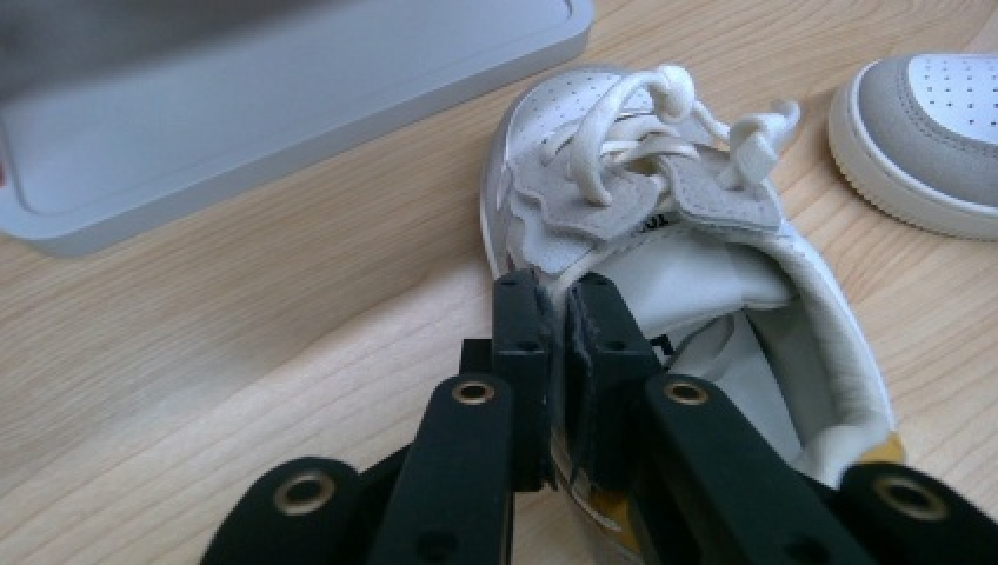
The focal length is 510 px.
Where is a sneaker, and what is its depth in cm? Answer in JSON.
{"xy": [912, 116], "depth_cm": 18.0}
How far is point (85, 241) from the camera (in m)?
0.17
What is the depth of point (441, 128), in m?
0.21
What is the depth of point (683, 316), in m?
0.11
